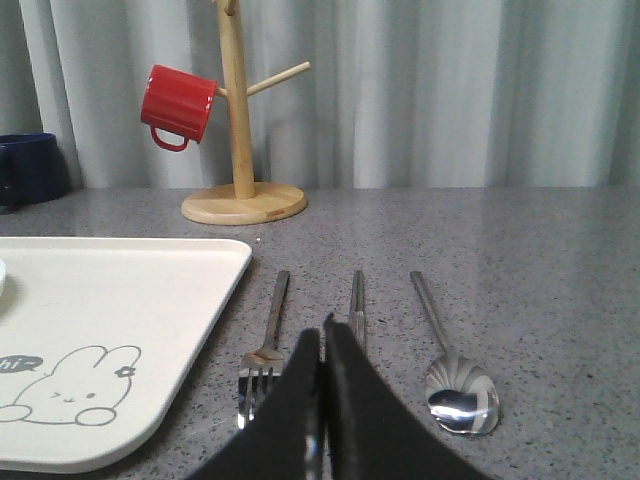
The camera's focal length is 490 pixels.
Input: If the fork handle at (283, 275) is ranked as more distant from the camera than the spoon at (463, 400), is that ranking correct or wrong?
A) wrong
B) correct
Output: B)
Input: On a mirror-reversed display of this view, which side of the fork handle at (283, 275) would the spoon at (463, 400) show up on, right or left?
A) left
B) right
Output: A)
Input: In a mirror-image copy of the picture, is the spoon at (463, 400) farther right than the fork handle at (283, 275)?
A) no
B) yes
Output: A)
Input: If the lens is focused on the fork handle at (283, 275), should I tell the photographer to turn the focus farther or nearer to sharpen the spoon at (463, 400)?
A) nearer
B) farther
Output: A)
